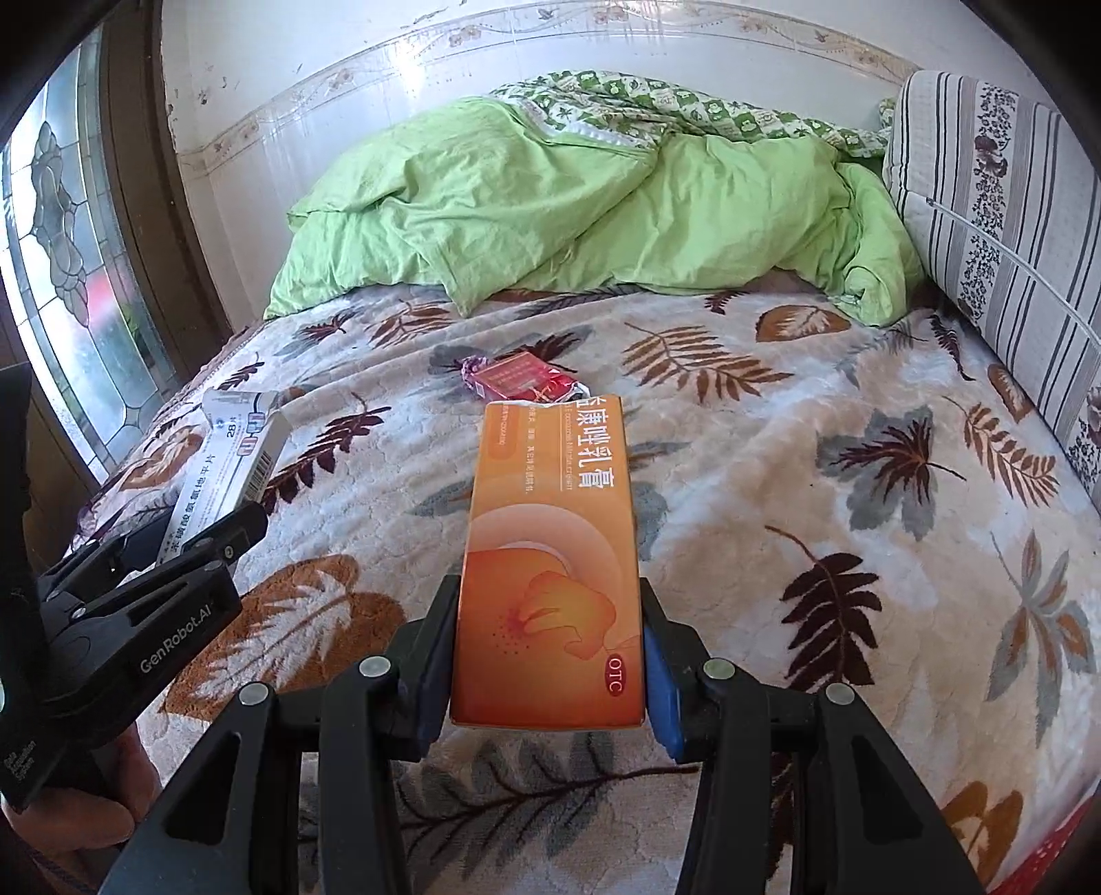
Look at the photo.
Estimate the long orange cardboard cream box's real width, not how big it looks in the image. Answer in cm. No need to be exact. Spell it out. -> Four centimetres
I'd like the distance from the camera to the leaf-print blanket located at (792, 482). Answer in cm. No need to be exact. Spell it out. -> Twenty-three centimetres
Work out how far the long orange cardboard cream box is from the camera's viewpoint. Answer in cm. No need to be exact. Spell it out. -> Eleven centimetres
